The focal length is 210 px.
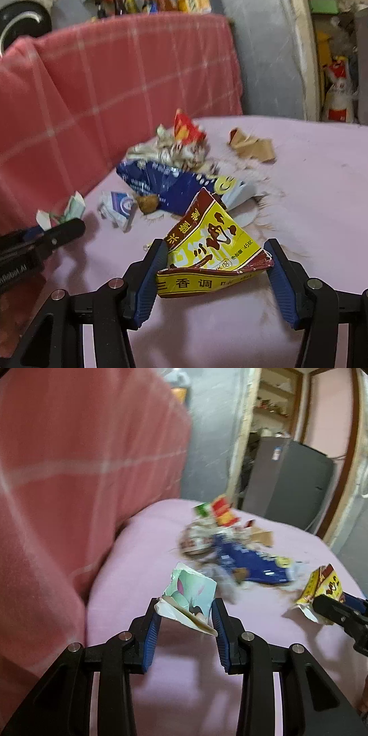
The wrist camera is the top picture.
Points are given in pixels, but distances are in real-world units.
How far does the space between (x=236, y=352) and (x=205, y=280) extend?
49mm

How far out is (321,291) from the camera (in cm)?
6.0

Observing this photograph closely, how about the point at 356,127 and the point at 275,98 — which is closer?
the point at 356,127

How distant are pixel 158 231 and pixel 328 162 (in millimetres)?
185

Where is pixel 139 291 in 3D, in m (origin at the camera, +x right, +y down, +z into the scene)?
(-0.019, 0.043, 0.075)

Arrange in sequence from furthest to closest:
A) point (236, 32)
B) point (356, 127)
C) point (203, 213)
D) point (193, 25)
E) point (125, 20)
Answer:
1. point (236, 32)
2. point (193, 25)
3. point (125, 20)
4. point (356, 127)
5. point (203, 213)

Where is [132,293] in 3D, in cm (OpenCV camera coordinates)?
(-2.2, 4.3, 7.4)

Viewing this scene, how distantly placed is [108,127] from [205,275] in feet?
0.975

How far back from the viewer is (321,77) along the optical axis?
3.603 ft

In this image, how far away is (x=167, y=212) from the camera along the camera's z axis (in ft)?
0.638

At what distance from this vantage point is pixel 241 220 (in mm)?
153

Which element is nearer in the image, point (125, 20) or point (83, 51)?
point (83, 51)

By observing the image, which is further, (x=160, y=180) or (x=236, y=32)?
(x=236, y=32)

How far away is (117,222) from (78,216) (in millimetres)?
46

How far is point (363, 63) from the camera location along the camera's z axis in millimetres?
726

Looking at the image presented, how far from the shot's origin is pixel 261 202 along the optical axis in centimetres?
15.9

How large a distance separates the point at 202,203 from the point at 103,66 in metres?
0.276

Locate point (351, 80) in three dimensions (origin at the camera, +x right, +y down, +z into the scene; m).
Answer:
(1.161, -0.773, 0.988)

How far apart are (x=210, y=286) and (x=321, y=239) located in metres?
0.084

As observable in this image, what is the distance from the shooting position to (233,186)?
16.7 cm

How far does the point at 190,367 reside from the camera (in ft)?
0.273

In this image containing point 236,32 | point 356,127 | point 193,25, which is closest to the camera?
point 356,127

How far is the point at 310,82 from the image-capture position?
533 mm
